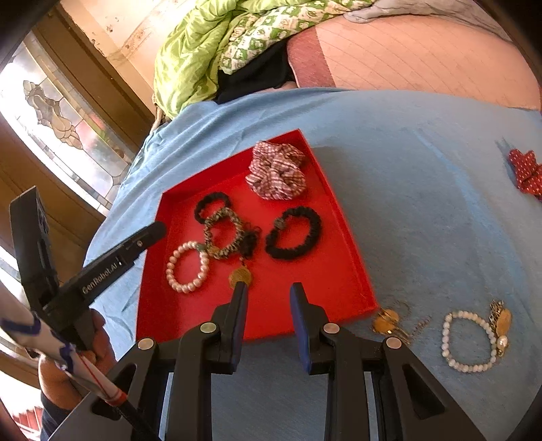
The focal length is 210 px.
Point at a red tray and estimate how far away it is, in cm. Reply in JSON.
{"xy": [332, 273], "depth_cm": 17.3}
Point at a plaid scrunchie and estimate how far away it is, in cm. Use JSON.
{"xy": [275, 176], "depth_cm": 21.5}
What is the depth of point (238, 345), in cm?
7.6
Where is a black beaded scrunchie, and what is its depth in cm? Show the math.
Pixel: (300, 212)
Edges: (271, 256), (315, 211)
Span in the image = sqrt((315 - 271)^2 + (256 - 211)^2) = 63 px
Actual span: about 6.1 cm
Depth = focal length * actual span / span in the image = 210 * 6.1 / 63 = 20.3 cm
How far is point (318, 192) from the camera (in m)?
0.22
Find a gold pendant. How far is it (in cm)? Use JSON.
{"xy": [241, 274], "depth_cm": 20.1}
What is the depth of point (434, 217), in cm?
15.3
